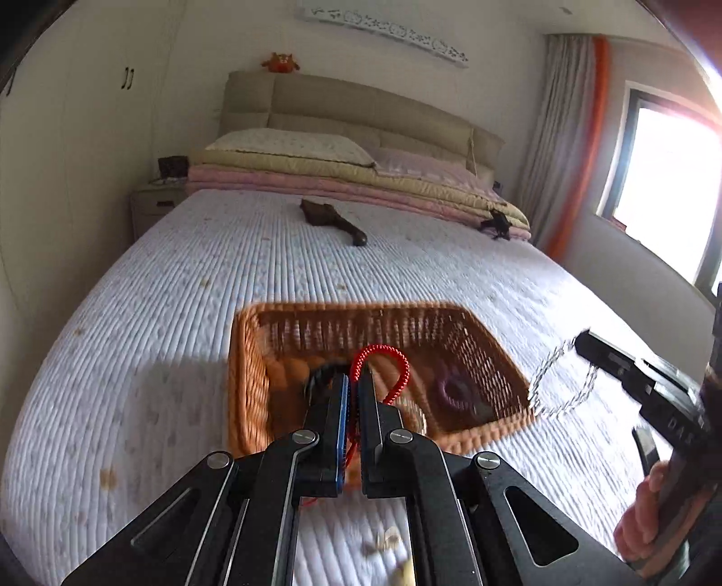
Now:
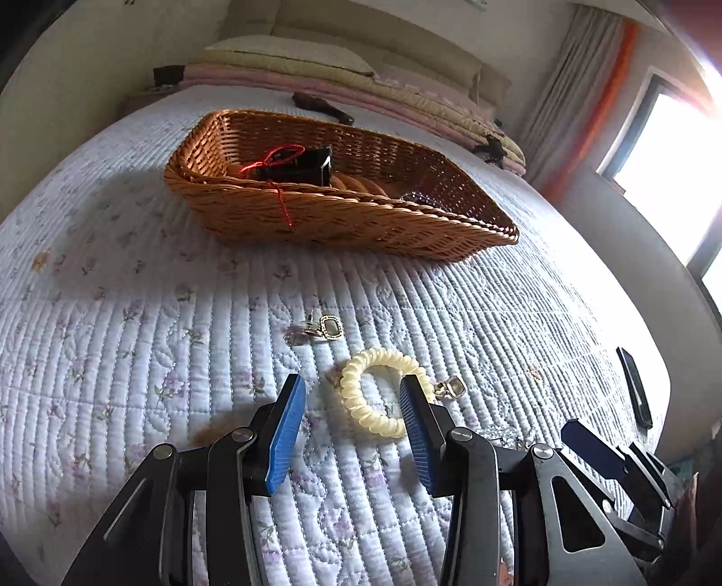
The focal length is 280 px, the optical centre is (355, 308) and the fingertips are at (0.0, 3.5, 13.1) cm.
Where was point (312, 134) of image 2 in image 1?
[344, 319]
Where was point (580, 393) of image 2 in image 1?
[589, 507]
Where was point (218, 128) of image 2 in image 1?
[250, 331]
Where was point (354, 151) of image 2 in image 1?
[383, 325]
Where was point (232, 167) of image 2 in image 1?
[270, 364]
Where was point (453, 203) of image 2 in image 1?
[479, 366]
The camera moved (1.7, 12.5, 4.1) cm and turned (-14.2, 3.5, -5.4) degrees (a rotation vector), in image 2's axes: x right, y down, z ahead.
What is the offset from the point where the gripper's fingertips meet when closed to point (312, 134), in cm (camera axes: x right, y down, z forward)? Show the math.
In image 1: (344, 319)
Lens distortion: too large to triangulate
Estimated depth ≈ 25.8 cm
Right of the camera ≈ -4.6 cm
Down from the camera ≈ -18.9 cm
From the fingertips = (right, down, depth) - fingertips = (-4.6, -18.9, 25.8) - (0.0, 3.5, 13.1) = (-4.6, -22.4, 12.7) cm
Between the fingers? no
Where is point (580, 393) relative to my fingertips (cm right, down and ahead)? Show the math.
In image 1: (589, 507)
Lens distortion: too large to triangulate
Estimated depth ≈ 20.8 cm
Right of the camera ≈ 23.3 cm
Down from the camera ≈ 8.8 cm
From the fingertips = (right, down, depth) - fingertips = (23.3, 8.8, 20.8) - (0.0, 3.5, 13.1) = (23.3, 5.3, 7.7) cm
Between the fingers? no
